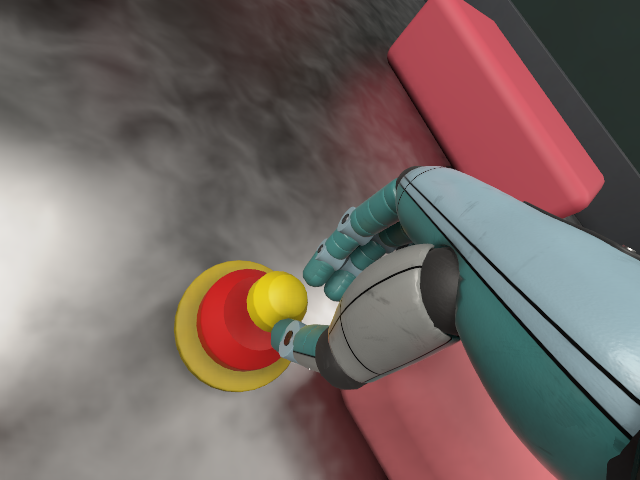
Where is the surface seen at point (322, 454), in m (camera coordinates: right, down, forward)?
(0.002, 0.178, 0.245)

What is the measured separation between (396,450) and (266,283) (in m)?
0.17

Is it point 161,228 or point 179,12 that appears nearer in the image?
point 161,228

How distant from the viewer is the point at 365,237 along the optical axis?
7.27 inches

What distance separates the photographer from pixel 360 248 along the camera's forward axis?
20.8 cm

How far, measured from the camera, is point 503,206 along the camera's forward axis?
8.4 cm

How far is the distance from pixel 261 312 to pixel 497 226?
14.2 cm

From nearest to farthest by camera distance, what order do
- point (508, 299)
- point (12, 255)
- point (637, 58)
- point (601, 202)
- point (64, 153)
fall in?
point (508, 299) < point (12, 255) < point (64, 153) < point (601, 202) < point (637, 58)

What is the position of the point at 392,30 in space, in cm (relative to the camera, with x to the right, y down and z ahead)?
(18.9, -54.6, 76.9)

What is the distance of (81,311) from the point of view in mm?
199

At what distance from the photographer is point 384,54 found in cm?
67.3

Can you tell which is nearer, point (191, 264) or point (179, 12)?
point (191, 264)

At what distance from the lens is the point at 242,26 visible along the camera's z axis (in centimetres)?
42.6

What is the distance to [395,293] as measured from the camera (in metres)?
0.09

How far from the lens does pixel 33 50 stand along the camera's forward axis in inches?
9.94

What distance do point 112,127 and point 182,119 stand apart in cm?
6.5

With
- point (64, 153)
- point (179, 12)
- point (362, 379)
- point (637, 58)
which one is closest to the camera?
point (362, 379)

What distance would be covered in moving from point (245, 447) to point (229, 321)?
9.6 cm

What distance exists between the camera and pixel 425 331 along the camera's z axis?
0.09m

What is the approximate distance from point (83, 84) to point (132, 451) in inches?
11.73

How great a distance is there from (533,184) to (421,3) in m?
0.93

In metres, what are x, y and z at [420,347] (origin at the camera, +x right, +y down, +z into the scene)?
(0.030, 0.032, 0.089)

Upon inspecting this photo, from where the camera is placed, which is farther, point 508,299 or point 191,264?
point 191,264
